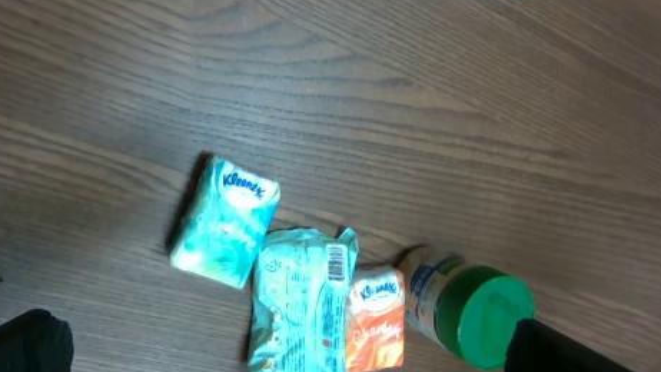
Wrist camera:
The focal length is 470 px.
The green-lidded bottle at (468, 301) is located 24.4 cm from the end effector's fingertips.
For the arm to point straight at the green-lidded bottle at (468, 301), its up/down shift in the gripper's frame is 13.5 cm down.
